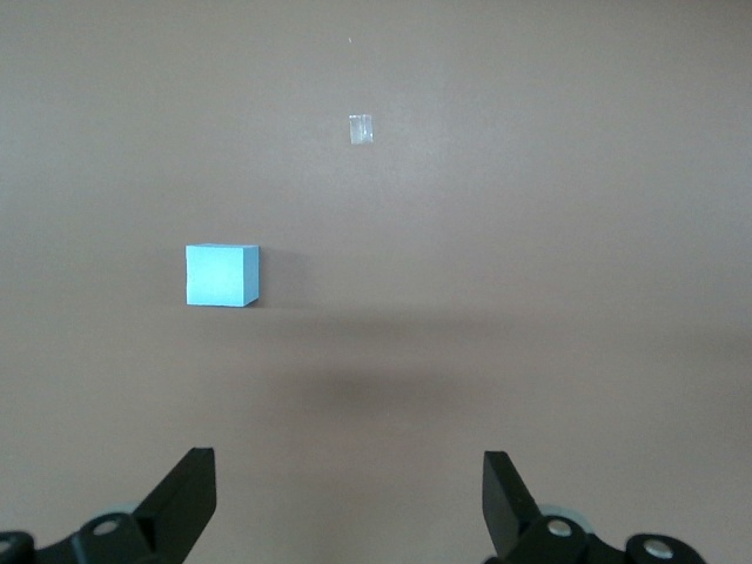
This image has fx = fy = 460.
true width of the cube at pixel column 220, row 275 (metres) ... 0.076
the cube at pixel column 220, row 275 distance to camera (metres) ... 0.471
